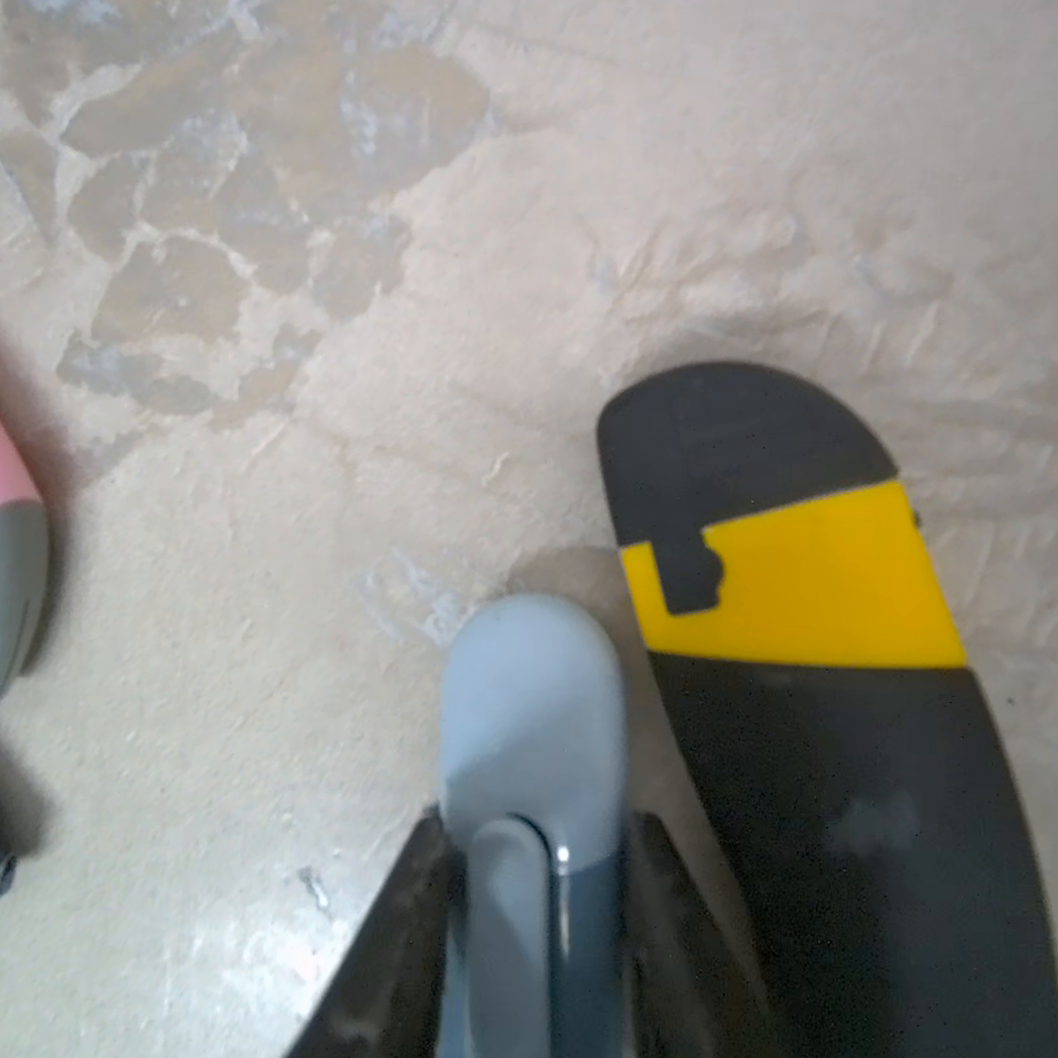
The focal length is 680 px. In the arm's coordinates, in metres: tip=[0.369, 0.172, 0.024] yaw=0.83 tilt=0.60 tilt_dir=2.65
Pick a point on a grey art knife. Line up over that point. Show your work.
Grey art knife: at (532, 710)
Going straight down, the gripper lands at: (543, 870)
Gap right in the picture ≈ 0.000 m
Gap up in the picture ≈ 0.022 m
Picture right, in the arm's axes = (cos(yaw), sin(yaw)) = (cos(0.83), sin(0.83)) = (0.675, 0.738)
Picture up, in the arm's axes = (-sin(yaw), cos(yaw)) = (-0.738, 0.675)
Move = gap right × picture right + gap up × picture up = 0.000 × (0.675, 0.738) + 0.022 × (-0.738, 0.675) = (-0.016, 0.015) m
Target = tip + move = (0.369, 0.172) + (-0.016, 0.015) = (0.353, 0.187) m
Distance to move = √((-0.016)² + 0.015²) = 0.022 m
Lined up before moving (within 0.02 m)? 0.022 ≥ 0.02, so no
